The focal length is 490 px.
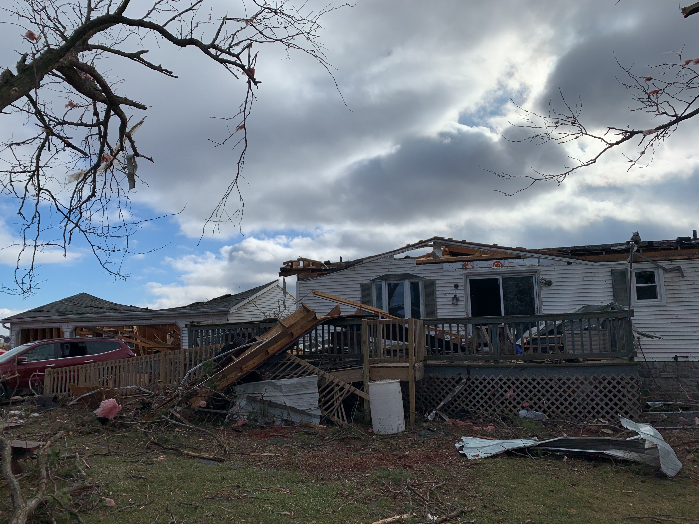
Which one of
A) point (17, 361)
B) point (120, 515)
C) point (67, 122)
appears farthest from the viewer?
point (17, 361)

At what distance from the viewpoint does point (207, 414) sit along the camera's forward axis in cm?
838

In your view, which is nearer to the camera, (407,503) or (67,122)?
(407,503)

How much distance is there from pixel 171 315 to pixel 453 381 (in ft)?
48.3

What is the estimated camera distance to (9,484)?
3.35m

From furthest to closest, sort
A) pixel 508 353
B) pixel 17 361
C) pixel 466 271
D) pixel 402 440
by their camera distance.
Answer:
pixel 466 271 > pixel 17 361 > pixel 508 353 > pixel 402 440

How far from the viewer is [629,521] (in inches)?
172

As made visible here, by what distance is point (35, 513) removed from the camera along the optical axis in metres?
3.84

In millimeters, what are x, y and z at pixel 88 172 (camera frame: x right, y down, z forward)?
(-3146, -1078, 5934)

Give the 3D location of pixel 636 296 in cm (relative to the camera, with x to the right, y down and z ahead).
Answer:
(800, 95, 1370)

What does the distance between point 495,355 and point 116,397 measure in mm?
6696

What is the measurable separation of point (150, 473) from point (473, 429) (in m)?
5.03

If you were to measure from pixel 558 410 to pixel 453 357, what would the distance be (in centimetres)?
198

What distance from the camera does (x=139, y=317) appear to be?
67.6 ft

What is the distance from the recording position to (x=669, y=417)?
29.0ft

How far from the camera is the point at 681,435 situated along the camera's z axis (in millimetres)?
7445

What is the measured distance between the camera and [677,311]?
523 inches

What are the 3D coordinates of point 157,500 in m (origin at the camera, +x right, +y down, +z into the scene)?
(-1.78, 2.21, 4.57)

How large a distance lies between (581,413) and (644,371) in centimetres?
636

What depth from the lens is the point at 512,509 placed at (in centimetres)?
464

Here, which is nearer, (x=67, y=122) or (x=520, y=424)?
(x=67, y=122)

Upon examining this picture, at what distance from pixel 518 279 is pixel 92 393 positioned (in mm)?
11177
